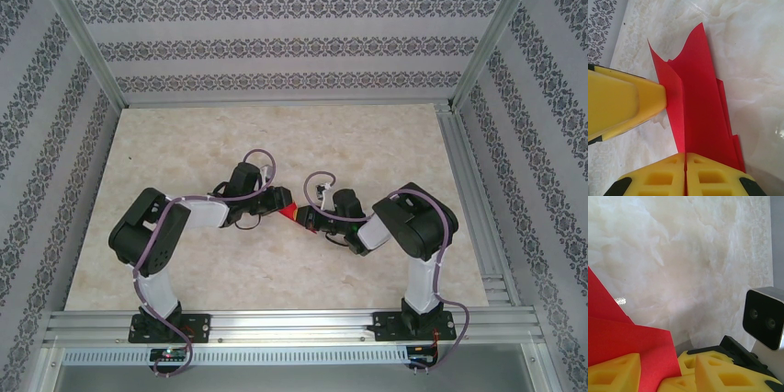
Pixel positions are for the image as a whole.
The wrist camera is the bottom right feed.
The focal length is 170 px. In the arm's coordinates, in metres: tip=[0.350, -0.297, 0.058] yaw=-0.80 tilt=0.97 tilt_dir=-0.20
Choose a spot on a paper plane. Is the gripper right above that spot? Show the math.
Paper plane: pixel (597, 329)
Where the gripper would land: (650, 356)
Offset right in the picture ≈ -0.030 m
Offset up in the picture ≈ 0.019 m
Picture right, in the arm's axes = (cos(yaw), sin(yaw)) = (cos(-0.80), sin(-0.80)) = (0.697, -0.717)
Picture up, in the arm's axes = (-sin(yaw), cos(yaw)) = (0.717, 0.697)
Move = offset right · picture right + offset up · picture up = -0.030 · (0.697, -0.717) + 0.019 · (0.717, 0.697) = (-0.007, 0.035) m
New position = tip + move = (0.350, -0.297) + (-0.007, 0.035) = (0.343, -0.262) m
Length of the move = √((-0.007)² + 0.035²) = 0.036 m
Lined up (within 0.02 m)? 0.036 ≥ 0.02, so no
